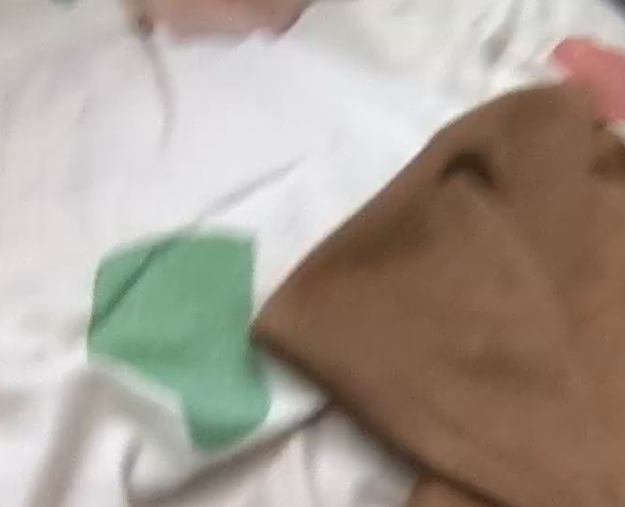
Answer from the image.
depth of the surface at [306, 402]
Somewhere near 18.6 cm.
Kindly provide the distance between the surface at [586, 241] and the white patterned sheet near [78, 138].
It comes to 21.7 cm.
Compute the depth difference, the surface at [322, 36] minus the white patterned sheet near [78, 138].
by 9.1 cm
